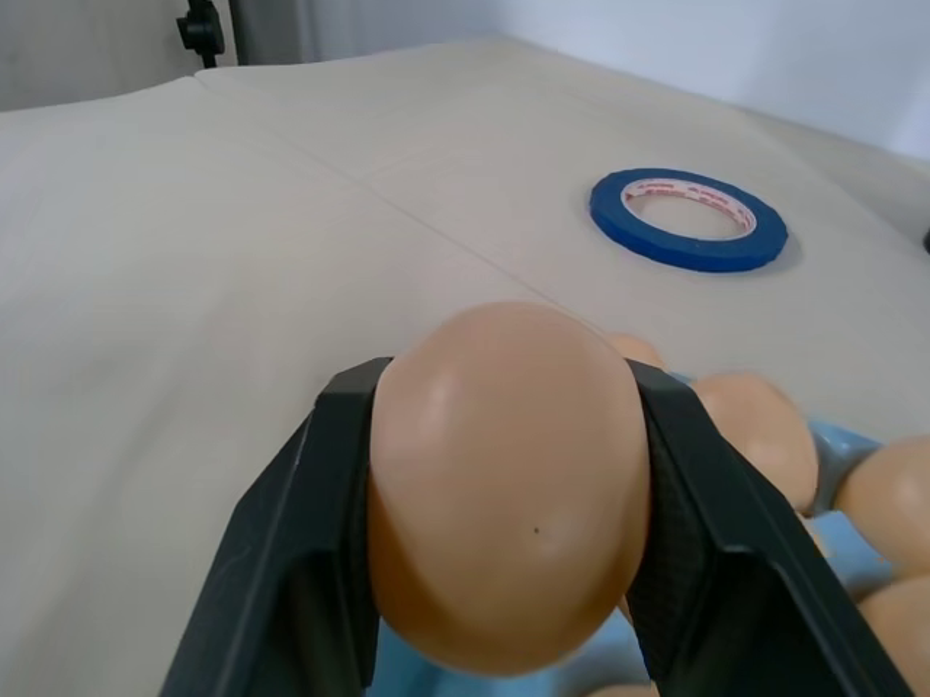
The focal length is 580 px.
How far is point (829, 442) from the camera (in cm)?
18.2
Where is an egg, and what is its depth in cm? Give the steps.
Pixel: (509, 479)
Opposite edges: (368, 489), (648, 489)
Apparent size = 648 − 368 = 280 px
Actual size ≈ 3.2 cm
Distance from the camera = focal length × actual size ÷ apparent size = 580 × 3.2 ÷ 280 = 6.6 cm
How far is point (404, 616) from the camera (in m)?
0.07
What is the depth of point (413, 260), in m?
0.31
